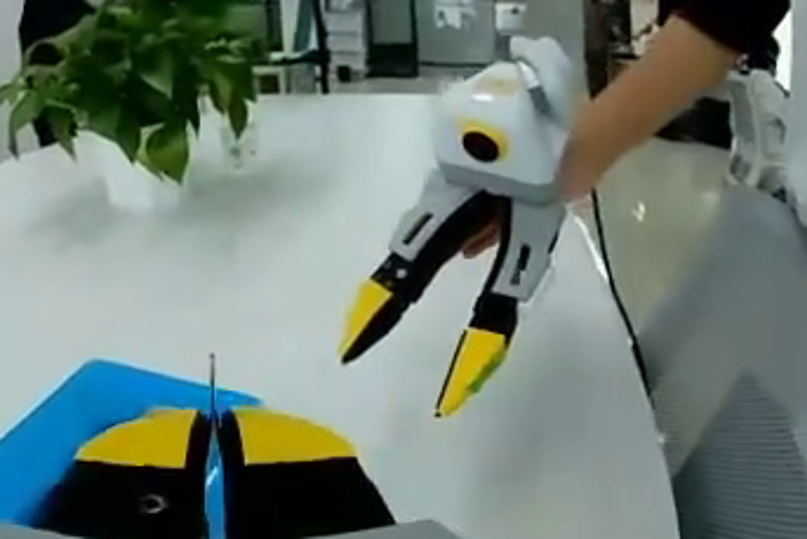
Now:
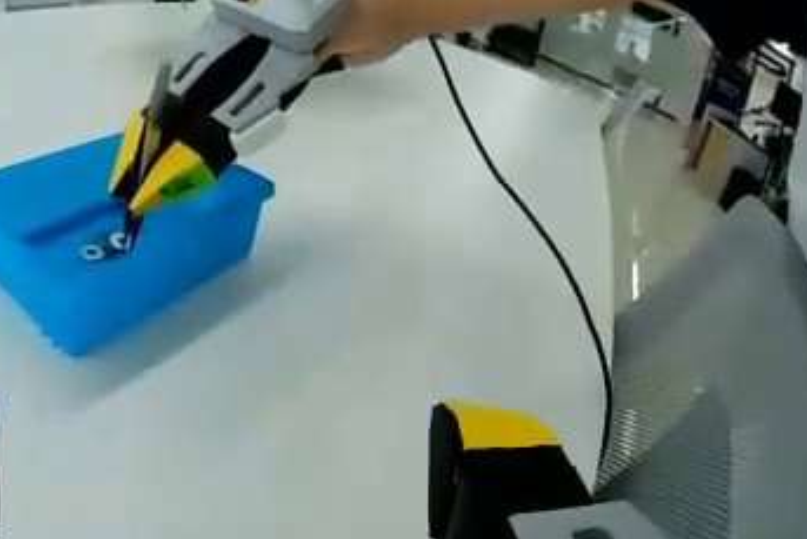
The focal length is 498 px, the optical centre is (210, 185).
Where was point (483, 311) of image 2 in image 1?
[515, 420]
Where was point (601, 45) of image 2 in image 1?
[477, 31]
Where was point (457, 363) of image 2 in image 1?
[514, 495]
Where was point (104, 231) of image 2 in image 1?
hidden
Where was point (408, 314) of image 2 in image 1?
[446, 464]
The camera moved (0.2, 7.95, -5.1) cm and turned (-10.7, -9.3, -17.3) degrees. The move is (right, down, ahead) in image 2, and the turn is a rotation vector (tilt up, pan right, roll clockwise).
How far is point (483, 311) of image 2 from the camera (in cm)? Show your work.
Same point in image 1: (515, 420)
Lens distortion: too large to triangulate
Depth ≈ 30.8 cm
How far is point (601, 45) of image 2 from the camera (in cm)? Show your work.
Same point in image 1: (477, 31)
Lens distortion: too large to triangulate
Depth ≈ 413.0 cm
